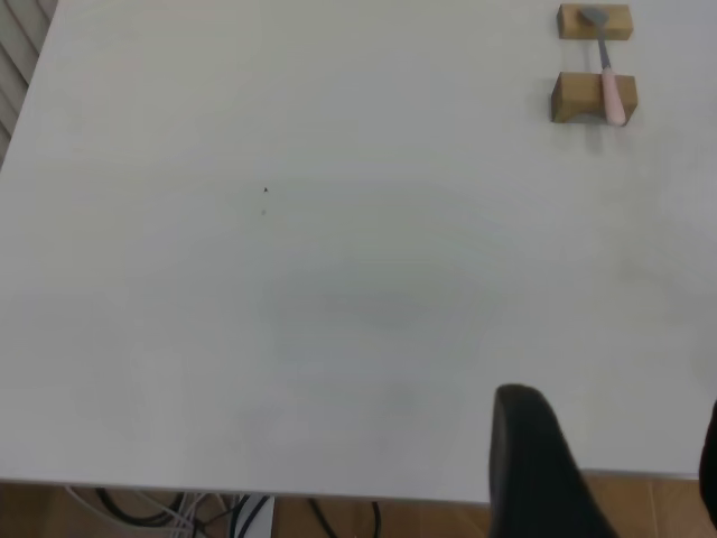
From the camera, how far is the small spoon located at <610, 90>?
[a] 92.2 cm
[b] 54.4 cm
b
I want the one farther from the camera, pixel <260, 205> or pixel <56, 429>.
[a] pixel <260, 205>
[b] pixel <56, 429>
a
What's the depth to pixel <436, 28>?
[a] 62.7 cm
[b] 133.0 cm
a
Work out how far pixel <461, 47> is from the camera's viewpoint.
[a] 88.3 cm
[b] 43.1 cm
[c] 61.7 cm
c
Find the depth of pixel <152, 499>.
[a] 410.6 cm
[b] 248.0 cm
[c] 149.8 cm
c
